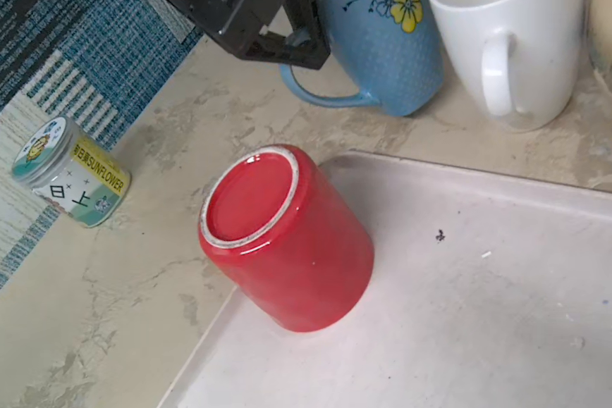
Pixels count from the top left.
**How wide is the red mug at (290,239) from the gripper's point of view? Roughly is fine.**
~0.08 metres

